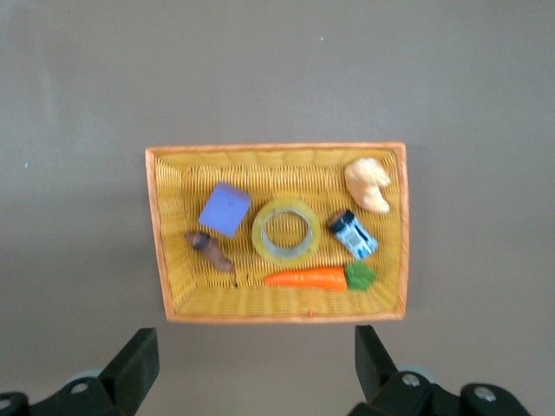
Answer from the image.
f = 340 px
How far should the end effector advance along its axis to be level with the tape near (282, 230), in millimetres?

415 millimeters

Are you pointing at the tape near (282, 230) closely enough that the miss is under 20 millimeters?

no

